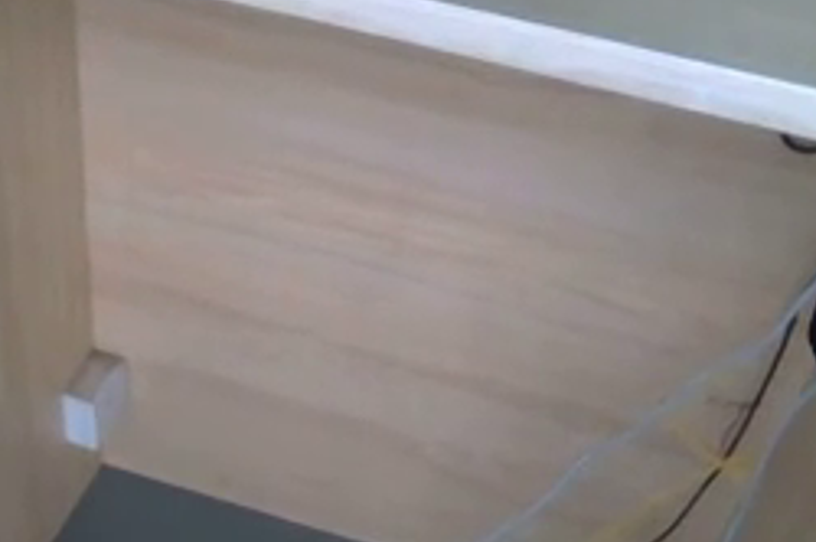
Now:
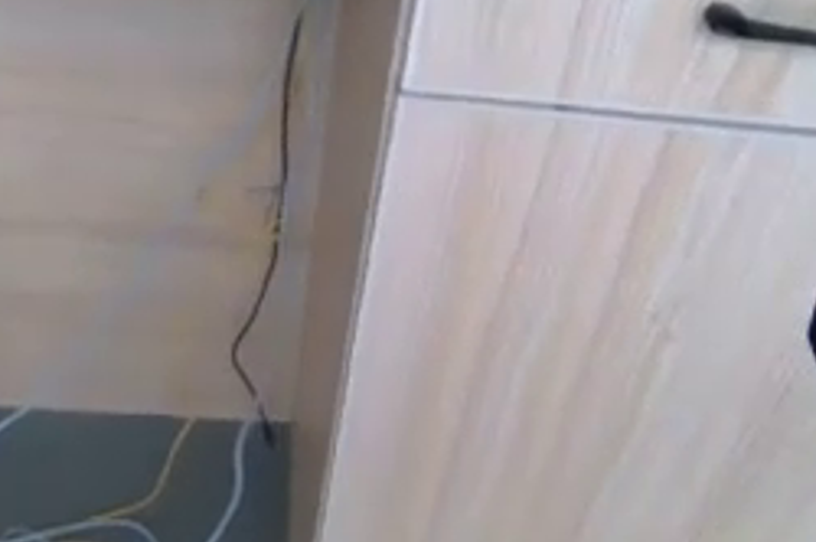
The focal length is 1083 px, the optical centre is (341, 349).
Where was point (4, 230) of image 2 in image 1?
[414, 374]
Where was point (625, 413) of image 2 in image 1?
out of view
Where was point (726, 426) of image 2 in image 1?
out of view
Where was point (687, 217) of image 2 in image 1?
out of view
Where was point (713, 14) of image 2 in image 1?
out of view
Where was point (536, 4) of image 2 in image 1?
out of view
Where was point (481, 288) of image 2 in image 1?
out of view
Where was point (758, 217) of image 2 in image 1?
out of view
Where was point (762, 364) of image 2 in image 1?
out of view
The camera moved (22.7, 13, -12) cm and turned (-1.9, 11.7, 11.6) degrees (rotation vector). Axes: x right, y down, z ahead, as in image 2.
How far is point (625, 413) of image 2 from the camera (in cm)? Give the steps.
Match in image 1: out of view, so can't triangulate
Estimated depth ~ 77.1 cm
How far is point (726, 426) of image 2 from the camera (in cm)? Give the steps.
Match in image 1: out of view, so can't triangulate
Estimated depth ~ 78.3 cm
